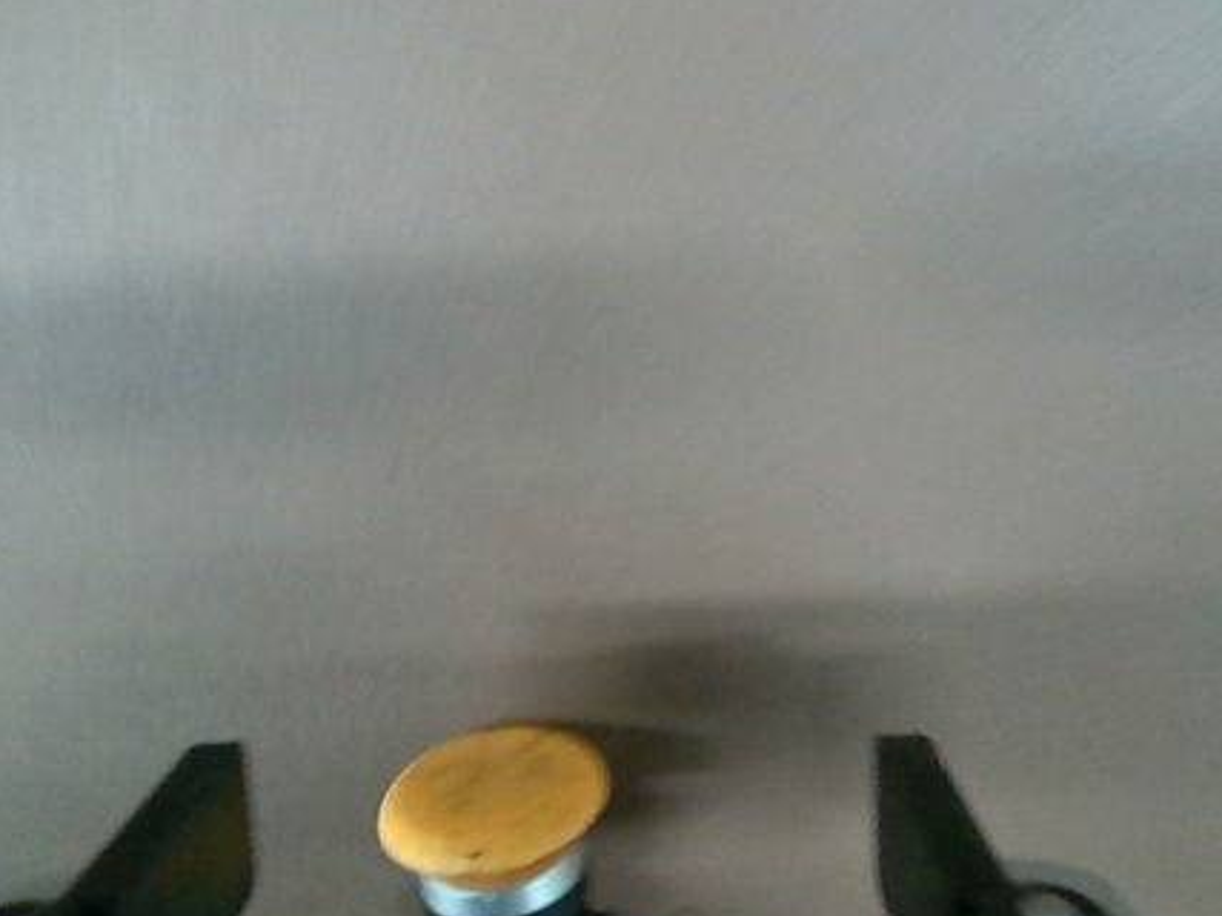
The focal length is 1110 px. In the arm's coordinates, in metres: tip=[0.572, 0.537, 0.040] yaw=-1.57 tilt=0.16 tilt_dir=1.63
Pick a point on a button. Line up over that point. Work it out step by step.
Button: pixel (493, 808)
Spot straight below the gripper: (605, 664)
Error right in the image ≈ -0.016 m
Error up in the image ≈ -0.017 m
Image right, in the arm's axes = (cos(yaw), sin(yaw)) = (cos(-1.57), sin(-1.57)) = (0.001, -1.000)
Image up, in the arm's axes = (-sin(yaw), cos(yaw)) = (1.000, 0.001)
Move = error right × image right + error up × image up = -0.016 × (0.001, -1.000) + (-0.017) × (1.000, 0.001) = (-0.017, 0.016) m
Target = tip + move = (0.572, 0.537) + (-0.017, 0.016) = (0.555, 0.553) m
Length of the move = √((-0.017)² + 0.016²) = 0.023 m
Lined up to begin with (within 0.02 m)? 0.023 ≥ 0.02, so no
